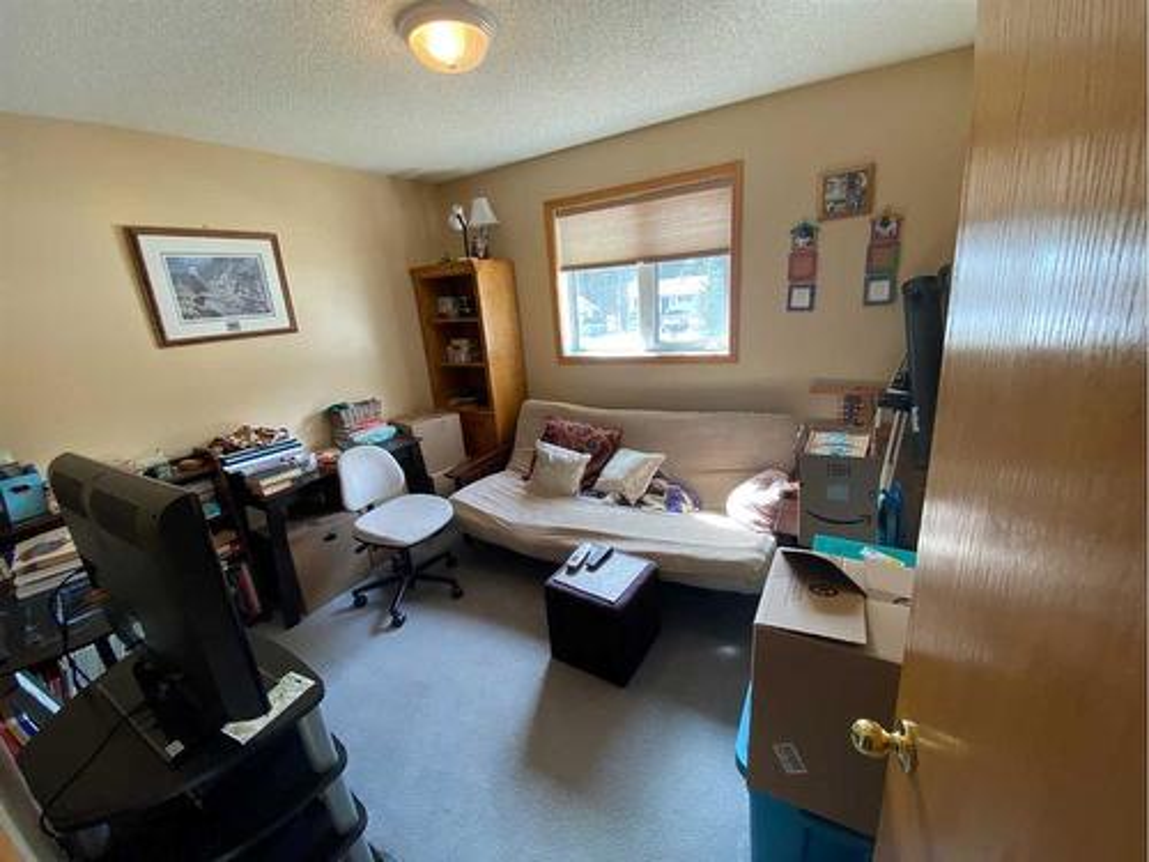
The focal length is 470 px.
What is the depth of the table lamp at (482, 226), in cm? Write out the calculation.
Endpoints: (487, 197), (467, 254)
Physical size: about 39.2 cm
Size in pixels = sqrt((487 - 467)^2 + (254 - 197)^2) = 60 px
Depth = focal length * physical size / size in pixels = 470 * 39.2 / 60 = 307.1 cm
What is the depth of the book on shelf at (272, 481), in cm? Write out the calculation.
Endpoints: (248, 486), (304, 473)
Physical size: about 27.4 cm
Size in pixels = sqrt((304 - 248)^2 + (486 - 473)^2) = 57 px
Depth = focal length * physical size / size in pixels = 470 * 27.4 / 57 = 225.9 cm
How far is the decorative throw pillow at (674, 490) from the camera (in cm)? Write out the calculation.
Endpoints: (647, 488), (700, 509)
Physical size: about 31.0 cm
Size in pixels = sqrt((700 - 647)^2 + (509 - 488)^2) = 57 px
Depth = focal length * physical size / size in pixels = 470 * 31.0 / 57 = 255.6 cm
